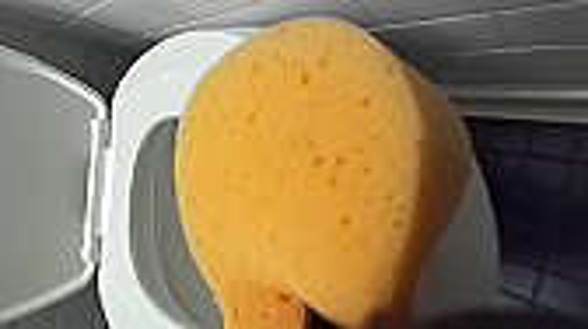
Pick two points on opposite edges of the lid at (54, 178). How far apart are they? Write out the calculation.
True size ≈ 31.2 cm
Edges: (54, 71), (54, 299)
Size in pixels = 299 - 71 = 228 px
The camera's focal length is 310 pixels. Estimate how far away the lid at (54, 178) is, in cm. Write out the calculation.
Distance = focal length · true size / size in pixels = 310 · 31.2 / 228 = 42.4 cm
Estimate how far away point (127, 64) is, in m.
0.712
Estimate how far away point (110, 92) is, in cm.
69.9
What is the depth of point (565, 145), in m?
0.432
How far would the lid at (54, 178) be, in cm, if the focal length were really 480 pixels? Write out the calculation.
Distance = focal length · true size / size in pixels = 480 · 31.2 / 228 = 65.7 cm
